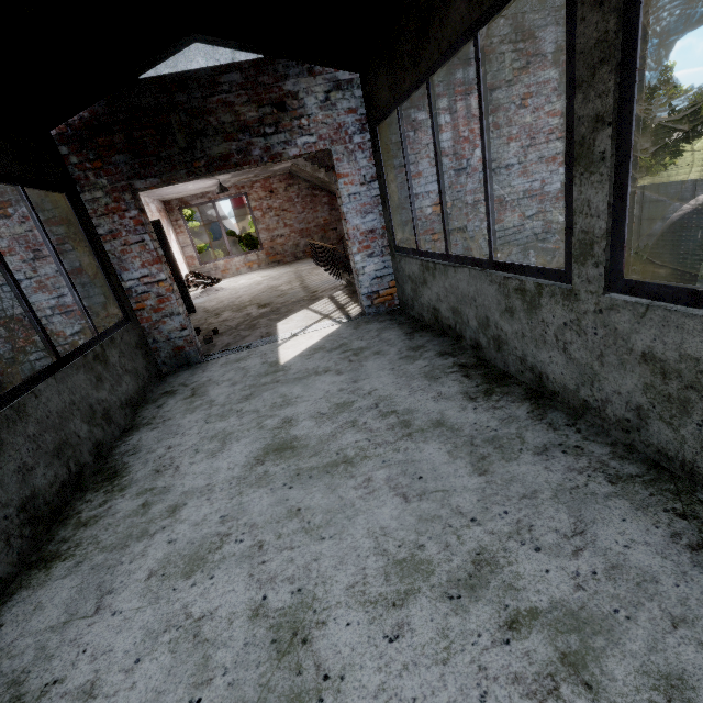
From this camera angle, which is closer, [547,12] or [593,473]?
[593,473]

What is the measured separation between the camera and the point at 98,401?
3188 millimetres

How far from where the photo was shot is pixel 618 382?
1.85 m

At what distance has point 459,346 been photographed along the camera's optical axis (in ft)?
11.5

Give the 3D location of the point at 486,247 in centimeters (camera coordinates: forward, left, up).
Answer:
(521, -200, 154)

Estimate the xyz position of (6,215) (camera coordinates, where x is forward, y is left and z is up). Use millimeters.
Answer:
(3859, 3793, 1489)

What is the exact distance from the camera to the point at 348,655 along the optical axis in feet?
4.23

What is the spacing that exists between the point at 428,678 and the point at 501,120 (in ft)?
18.8

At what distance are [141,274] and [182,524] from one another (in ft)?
11.1

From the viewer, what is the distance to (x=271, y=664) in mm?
1316

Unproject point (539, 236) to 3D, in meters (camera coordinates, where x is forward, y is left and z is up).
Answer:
(5.35, -2.87, 1.75)

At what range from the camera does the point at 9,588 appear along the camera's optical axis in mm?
1925

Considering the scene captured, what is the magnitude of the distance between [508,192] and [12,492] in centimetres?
603

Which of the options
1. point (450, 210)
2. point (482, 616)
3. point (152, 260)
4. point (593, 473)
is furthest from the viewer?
point (450, 210)

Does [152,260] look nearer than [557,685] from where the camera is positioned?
No

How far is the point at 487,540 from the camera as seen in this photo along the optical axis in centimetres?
158

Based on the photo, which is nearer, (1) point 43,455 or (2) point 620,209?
(2) point 620,209

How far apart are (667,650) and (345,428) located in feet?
6.15

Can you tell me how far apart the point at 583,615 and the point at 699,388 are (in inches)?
40.6

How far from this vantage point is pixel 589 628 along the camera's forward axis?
1.21 m

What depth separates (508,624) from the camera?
1269 millimetres

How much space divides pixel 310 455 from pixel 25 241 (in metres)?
4.22

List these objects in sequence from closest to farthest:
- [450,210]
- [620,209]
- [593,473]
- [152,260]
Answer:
[620,209]
[593,473]
[152,260]
[450,210]
